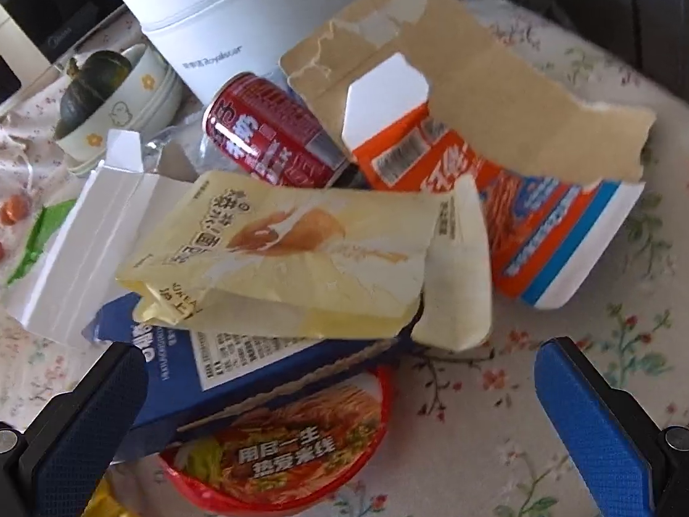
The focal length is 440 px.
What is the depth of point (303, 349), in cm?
15.8
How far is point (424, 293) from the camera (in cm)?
16.7
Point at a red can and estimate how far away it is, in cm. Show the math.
Pixel: (268, 140)
Endpoints: (252, 174), (305, 108)
Size in pixels = sqrt((305 - 252)^2 + (174 - 108)^2) = 85 px
Physical size ≈ 4.7 cm
Distance = focal length * physical size / size in pixels = 440 * 4.7 / 85 = 24.3 cm
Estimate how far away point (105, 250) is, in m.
0.264
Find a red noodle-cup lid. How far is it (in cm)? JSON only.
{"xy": [280, 454], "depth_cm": 16.0}
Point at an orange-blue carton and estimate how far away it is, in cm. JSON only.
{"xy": [502, 190], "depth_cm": 20.7}
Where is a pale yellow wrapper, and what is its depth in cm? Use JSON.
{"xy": [293, 252], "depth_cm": 17.8}
